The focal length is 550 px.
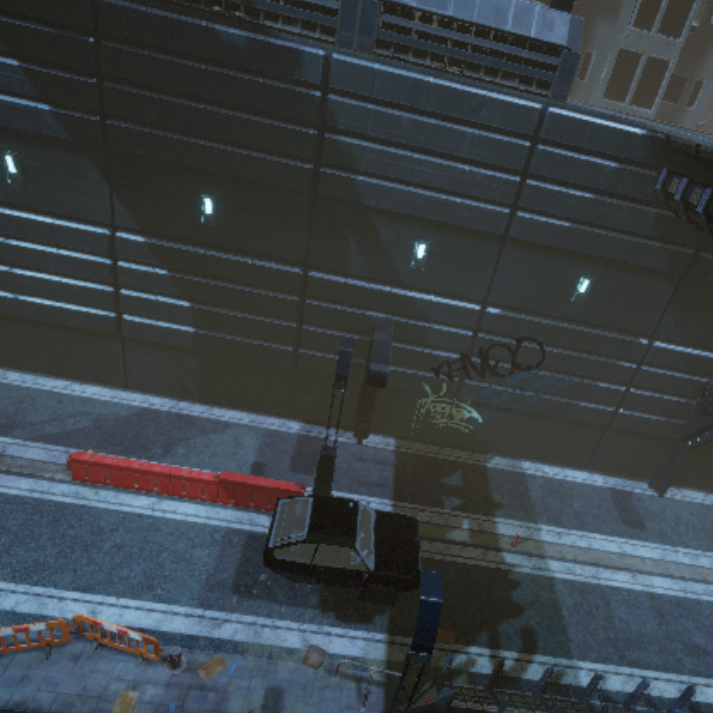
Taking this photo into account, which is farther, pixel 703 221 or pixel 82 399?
pixel 82 399

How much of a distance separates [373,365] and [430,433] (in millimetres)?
6439

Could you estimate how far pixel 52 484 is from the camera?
16447 millimetres

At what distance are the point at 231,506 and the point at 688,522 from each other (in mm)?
16542

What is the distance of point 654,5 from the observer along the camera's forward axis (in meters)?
25.9

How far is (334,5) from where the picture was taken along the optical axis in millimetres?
15329

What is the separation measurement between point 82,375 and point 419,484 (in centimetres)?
1292

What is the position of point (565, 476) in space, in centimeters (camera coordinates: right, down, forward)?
(823, 475, 2047)

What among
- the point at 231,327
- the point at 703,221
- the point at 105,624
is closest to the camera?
the point at 105,624

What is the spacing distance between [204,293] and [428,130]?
8.69m

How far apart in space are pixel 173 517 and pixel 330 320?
789cm

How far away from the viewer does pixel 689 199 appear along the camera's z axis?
1367cm

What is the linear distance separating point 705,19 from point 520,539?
27.0 metres

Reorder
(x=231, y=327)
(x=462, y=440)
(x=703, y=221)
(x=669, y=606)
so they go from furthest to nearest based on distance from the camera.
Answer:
(x=462, y=440) > (x=231, y=327) > (x=669, y=606) > (x=703, y=221)

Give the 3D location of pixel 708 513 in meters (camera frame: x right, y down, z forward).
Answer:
(13.79, 6.17, 19.71)

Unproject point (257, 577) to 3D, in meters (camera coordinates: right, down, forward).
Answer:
(-2.63, 5.98, 14.46)

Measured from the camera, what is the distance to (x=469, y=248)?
17516mm

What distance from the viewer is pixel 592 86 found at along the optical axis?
2871 cm

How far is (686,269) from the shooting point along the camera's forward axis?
55.7 feet

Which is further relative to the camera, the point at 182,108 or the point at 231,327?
the point at 231,327

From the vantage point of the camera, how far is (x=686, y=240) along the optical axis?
1650cm

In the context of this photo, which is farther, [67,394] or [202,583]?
[67,394]

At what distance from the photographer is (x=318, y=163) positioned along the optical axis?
17056 millimetres
